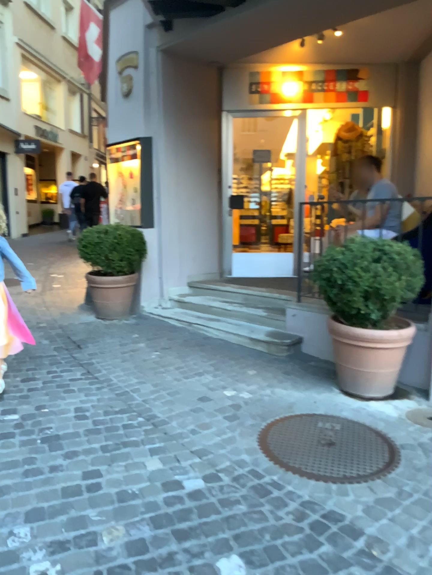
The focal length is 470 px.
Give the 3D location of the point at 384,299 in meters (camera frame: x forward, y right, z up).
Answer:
(2.92, 1.04, -0.11)

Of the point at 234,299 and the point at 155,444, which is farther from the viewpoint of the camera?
the point at 234,299

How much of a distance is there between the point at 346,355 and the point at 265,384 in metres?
0.61

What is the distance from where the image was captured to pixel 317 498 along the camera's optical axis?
6.67 feet

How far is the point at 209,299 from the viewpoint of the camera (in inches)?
195

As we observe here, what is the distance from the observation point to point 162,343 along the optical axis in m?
4.20

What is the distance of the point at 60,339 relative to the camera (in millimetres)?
4219

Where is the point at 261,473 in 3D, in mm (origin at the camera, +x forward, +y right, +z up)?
(2213, 214, -901)

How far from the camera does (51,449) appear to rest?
2365 millimetres

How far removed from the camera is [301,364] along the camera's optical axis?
3.73 metres

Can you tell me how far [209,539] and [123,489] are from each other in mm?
473

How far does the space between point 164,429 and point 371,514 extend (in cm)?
115

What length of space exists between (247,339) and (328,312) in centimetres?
119

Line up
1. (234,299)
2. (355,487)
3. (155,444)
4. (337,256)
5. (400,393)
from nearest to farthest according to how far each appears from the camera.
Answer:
(355,487) < (155,444) < (337,256) < (400,393) < (234,299)

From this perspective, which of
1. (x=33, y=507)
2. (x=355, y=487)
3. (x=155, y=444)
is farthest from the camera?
(x=155, y=444)

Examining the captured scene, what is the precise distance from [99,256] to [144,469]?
292cm

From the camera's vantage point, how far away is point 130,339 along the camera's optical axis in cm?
431

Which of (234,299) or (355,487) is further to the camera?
(234,299)

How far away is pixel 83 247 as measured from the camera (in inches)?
189

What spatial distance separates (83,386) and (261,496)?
62.7 inches

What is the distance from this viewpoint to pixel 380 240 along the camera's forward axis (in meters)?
3.06

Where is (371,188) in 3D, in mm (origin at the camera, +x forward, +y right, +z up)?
(4703, 1548, 919)

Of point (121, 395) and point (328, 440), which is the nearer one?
point (328, 440)
